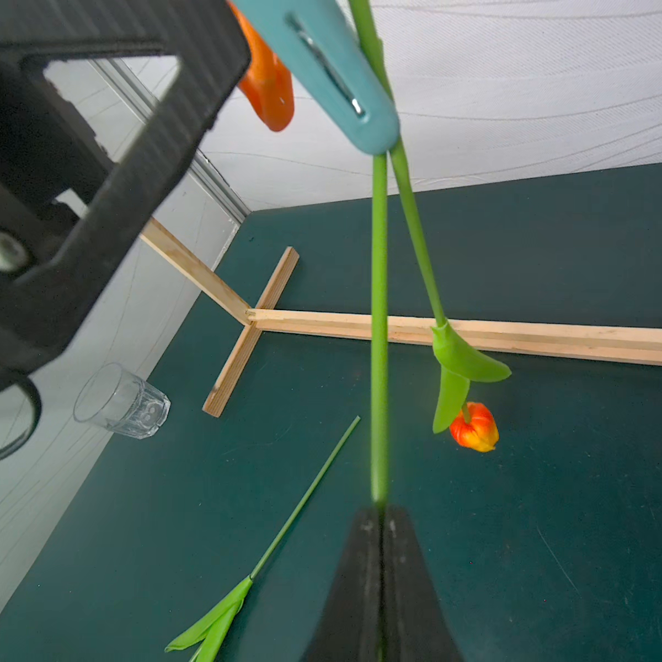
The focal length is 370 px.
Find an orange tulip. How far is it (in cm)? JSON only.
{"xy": [474, 426], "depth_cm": 32.4}
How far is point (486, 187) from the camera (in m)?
0.541
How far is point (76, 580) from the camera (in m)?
0.463
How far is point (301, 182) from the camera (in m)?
0.717
